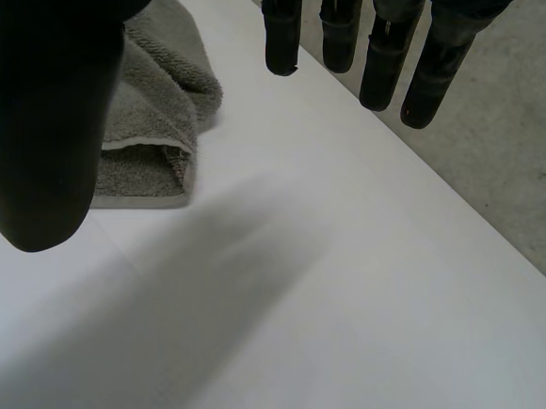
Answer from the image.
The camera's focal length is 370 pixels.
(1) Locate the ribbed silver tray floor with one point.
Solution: The camera can't see the ribbed silver tray floor from here.
(2) Give a pixel on the floor, and its distance along the optical axis in mm.
Solution: x=525, y=147, 556 mm
